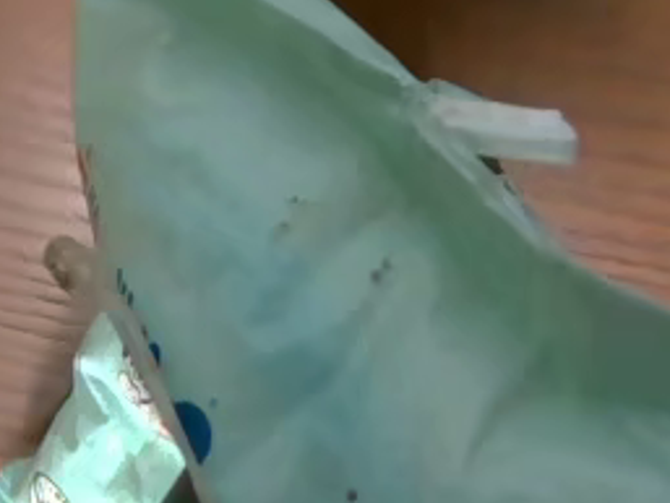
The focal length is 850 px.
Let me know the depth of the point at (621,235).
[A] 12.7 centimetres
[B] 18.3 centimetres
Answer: A
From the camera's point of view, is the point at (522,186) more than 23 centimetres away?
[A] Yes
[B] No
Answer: B
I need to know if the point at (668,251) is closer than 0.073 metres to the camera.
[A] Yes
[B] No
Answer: B
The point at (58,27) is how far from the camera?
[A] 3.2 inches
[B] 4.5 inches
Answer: B
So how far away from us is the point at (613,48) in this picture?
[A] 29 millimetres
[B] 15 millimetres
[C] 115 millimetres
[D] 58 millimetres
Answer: C
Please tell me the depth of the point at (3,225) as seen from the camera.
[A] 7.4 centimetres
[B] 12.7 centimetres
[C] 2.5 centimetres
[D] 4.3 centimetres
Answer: B
